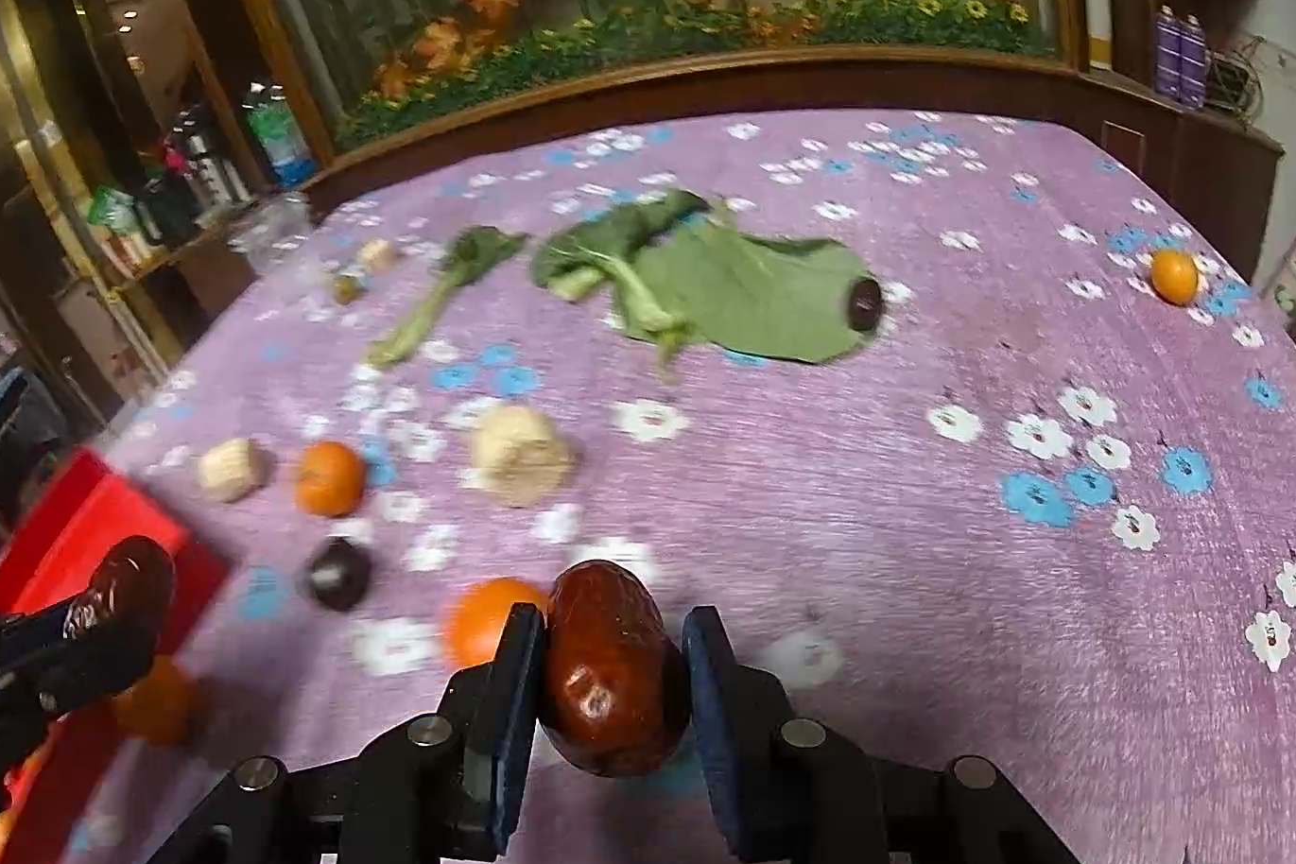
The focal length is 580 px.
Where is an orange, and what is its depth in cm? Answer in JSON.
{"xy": [472, 634], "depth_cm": 15.0}
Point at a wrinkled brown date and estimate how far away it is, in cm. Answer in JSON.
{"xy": [613, 707], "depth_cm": 9.9}
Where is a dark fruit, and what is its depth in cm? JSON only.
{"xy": [335, 575], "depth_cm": 18.5}
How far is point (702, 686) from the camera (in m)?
0.10
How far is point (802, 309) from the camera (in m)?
0.25
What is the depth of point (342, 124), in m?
1.20
